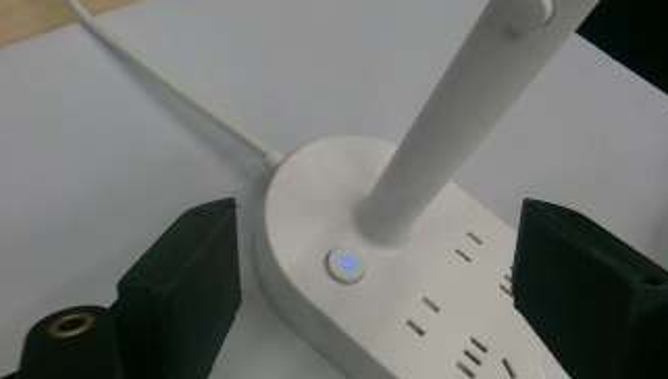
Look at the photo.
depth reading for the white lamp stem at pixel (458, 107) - 0.13 metres.
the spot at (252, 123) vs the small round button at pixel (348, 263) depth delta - 0.07 metres.
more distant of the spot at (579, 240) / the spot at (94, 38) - The spot at (94, 38).
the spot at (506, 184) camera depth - 0.28 metres.
